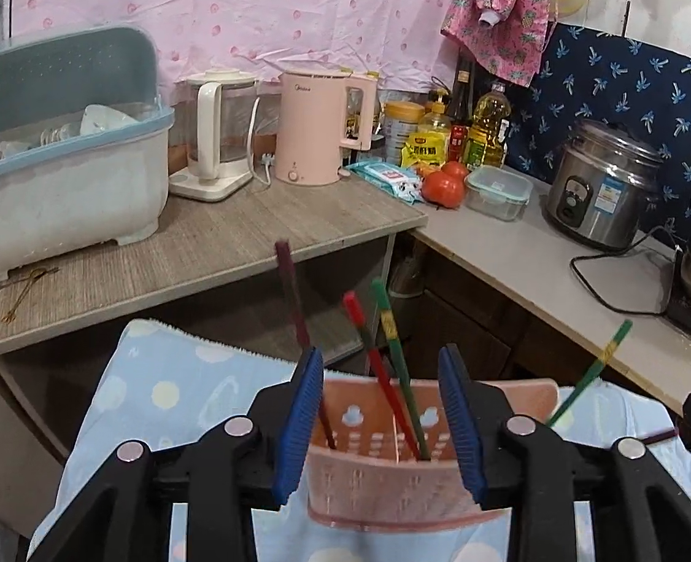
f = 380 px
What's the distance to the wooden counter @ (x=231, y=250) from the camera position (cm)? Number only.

53

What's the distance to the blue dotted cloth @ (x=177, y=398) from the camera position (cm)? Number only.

37

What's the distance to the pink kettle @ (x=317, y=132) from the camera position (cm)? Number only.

69

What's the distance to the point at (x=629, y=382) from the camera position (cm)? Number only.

44

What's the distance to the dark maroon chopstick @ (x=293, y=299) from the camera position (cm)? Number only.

22

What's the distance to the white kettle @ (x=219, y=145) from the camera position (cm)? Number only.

62

